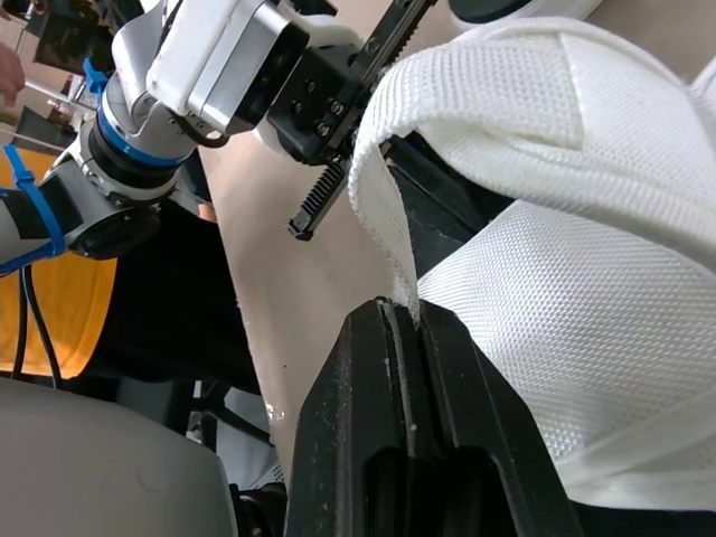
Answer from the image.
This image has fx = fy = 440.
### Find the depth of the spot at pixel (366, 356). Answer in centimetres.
6.8 cm

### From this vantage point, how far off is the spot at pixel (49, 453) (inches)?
8.4 in

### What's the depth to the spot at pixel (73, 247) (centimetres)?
30.8 cm

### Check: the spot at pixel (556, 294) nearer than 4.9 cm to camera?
no

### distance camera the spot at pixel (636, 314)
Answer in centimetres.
10.0 cm

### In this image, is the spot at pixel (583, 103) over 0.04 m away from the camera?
yes

